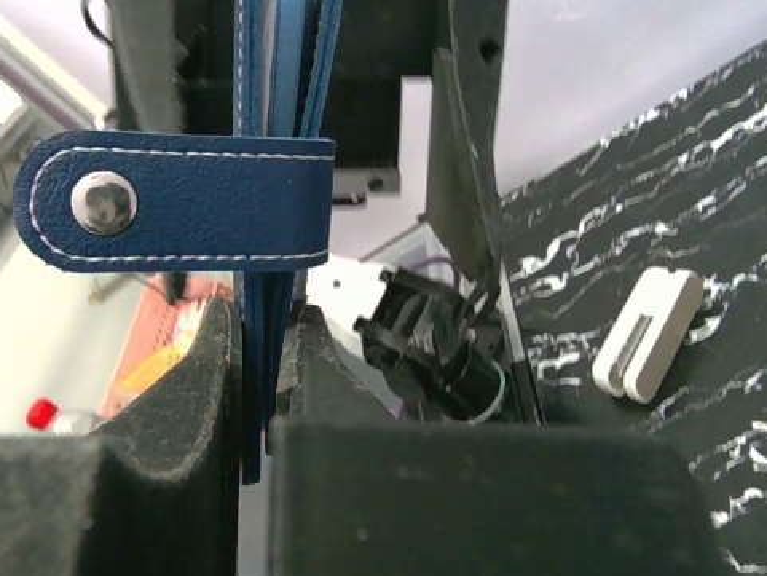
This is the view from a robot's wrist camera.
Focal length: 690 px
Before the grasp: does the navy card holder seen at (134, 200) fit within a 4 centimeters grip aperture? yep
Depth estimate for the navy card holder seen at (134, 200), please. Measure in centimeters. ~10.2 centimeters
